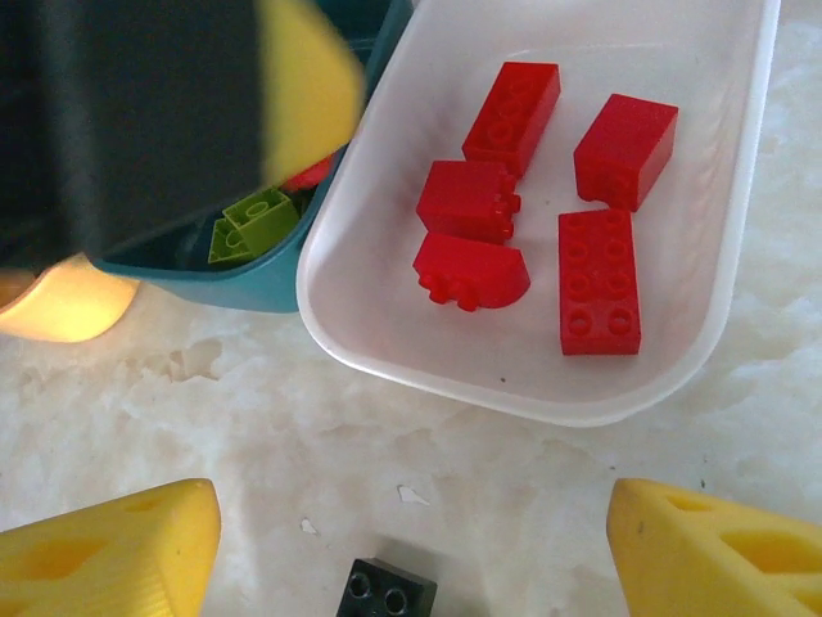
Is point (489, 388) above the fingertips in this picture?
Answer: Yes.
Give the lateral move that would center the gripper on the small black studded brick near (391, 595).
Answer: 8 mm to the left to line up with the small black studded brick near (391, 595).
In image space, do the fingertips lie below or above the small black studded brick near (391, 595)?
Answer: In the camera image, the fingertips are above the small black studded brick near (391, 595).
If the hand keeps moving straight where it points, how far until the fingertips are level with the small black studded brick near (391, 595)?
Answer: It's 58 mm.
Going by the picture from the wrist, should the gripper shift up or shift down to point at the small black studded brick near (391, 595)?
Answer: Shift down.
